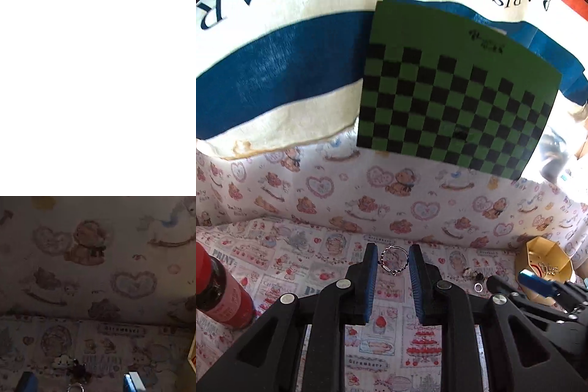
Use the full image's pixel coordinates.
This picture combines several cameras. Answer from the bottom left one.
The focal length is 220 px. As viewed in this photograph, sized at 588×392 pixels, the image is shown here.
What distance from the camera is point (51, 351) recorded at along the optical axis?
0.186 m

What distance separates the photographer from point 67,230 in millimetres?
145

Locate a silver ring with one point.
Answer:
(76,390)

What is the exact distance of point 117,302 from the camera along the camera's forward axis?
0.191 m

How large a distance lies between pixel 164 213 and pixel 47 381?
152 mm

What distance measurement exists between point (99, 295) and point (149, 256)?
0.184 ft

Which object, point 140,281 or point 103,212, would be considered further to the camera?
point 140,281

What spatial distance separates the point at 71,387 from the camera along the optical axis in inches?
6.36

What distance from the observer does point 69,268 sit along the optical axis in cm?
16.9

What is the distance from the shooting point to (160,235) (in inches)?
5.64

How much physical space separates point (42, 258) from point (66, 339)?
7.5 cm

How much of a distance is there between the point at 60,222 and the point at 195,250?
0.096m

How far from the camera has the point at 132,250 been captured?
15.4cm

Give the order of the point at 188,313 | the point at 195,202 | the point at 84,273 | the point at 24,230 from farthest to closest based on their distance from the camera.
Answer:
the point at 188,313
the point at 84,273
the point at 24,230
the point at 195,202

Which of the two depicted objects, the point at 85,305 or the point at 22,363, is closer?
the point at 22,363

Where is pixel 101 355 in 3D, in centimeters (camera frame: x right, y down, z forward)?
(0.3, 5.2, 18.2)

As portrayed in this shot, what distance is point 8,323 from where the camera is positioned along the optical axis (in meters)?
0.205

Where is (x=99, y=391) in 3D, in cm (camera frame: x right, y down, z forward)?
(0.2, 7.4, 16.0)
